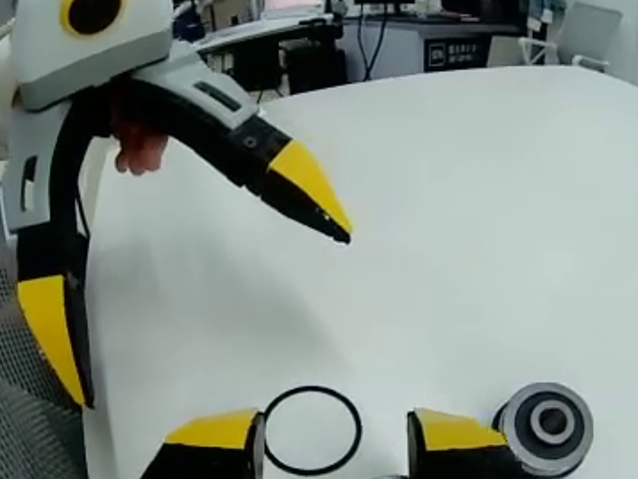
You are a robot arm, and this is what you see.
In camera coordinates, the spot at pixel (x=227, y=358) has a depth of 183 millimeters.
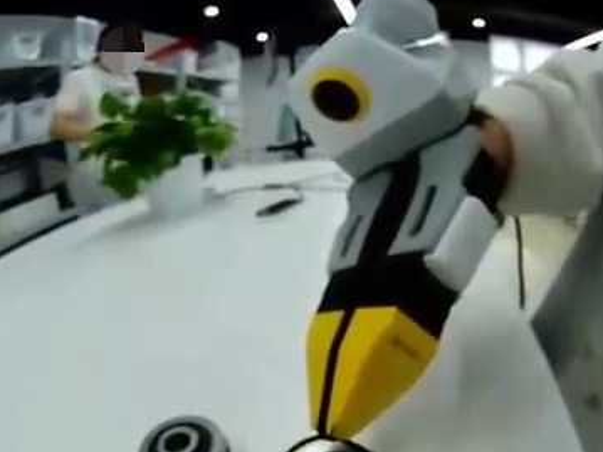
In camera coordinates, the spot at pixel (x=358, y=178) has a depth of 191 millimeters.
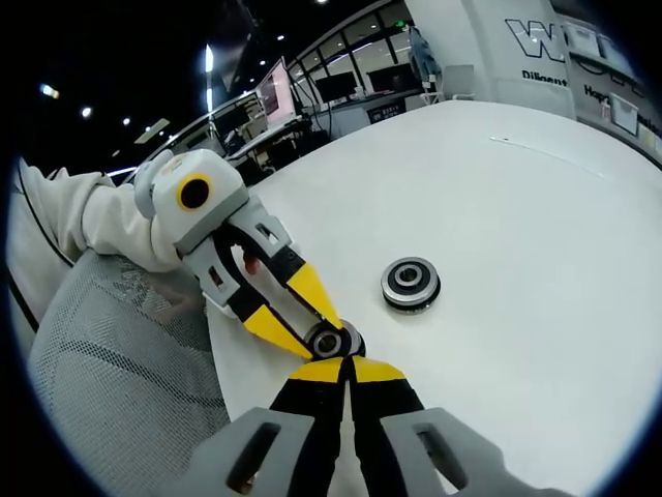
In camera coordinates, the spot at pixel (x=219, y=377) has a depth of 159 millimeters.
